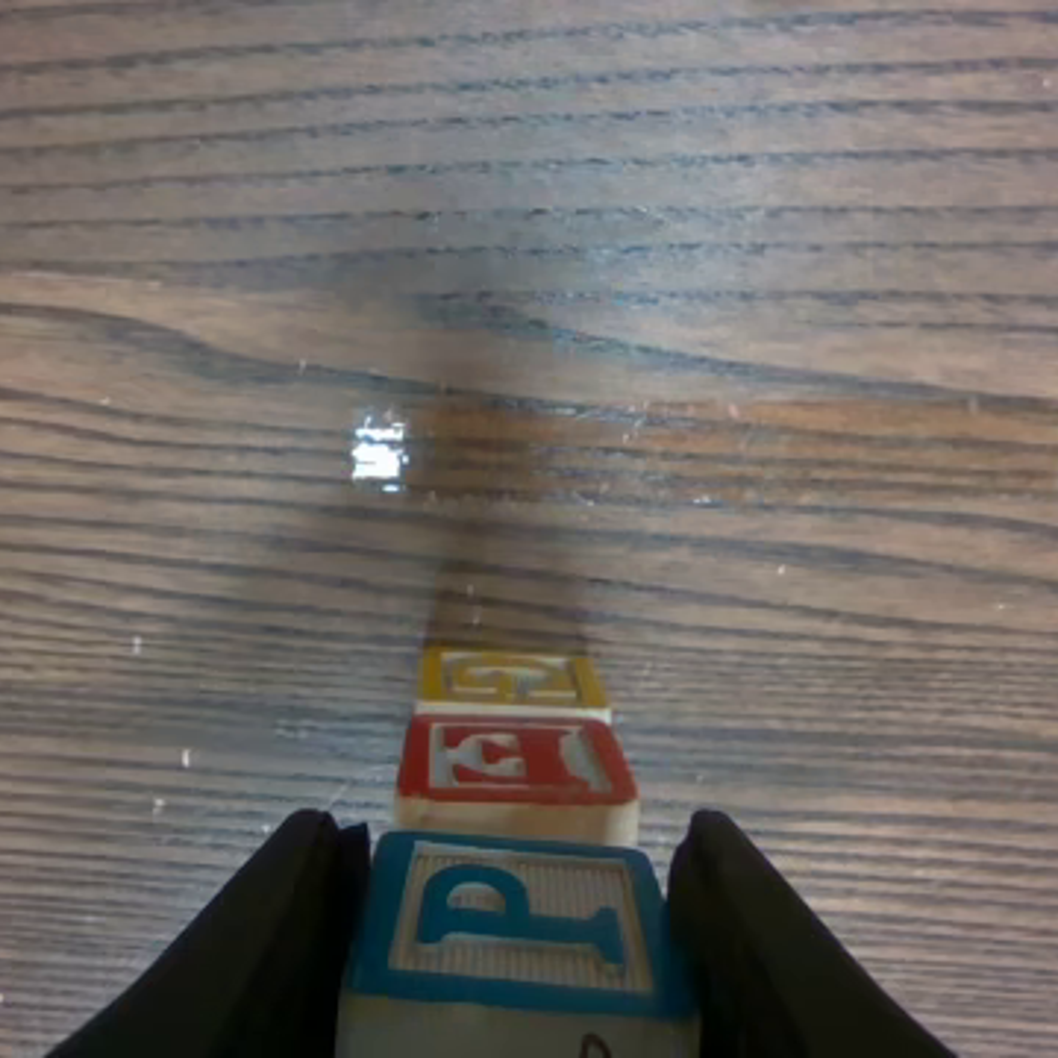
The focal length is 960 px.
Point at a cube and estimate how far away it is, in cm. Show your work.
Location: (512, 953)
Edge pixels: (357, 944), (668, 944)
Span in the image = 668 - 357 = 311 px
Physical span ≈ 2.6 cm
Distance from the camera = focal length × physical span / span in the image = 960 × 2.6 / 311 = 8.0 cm
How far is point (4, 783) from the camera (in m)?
0.175
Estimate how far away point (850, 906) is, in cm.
18.2
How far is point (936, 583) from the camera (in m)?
0.172
